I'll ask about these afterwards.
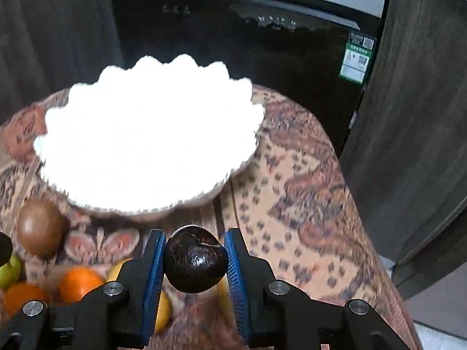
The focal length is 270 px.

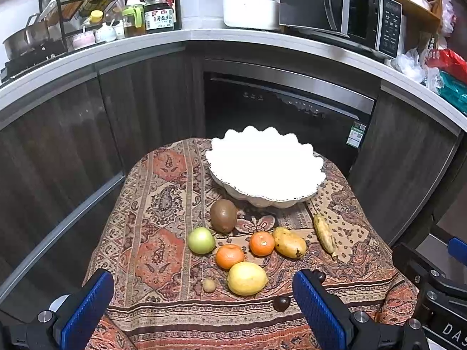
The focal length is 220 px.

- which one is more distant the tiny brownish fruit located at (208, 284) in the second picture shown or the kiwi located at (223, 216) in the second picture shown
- I'd go with the kiwi.
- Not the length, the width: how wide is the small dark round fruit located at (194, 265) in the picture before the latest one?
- My estimate is 2.8 centimeters.
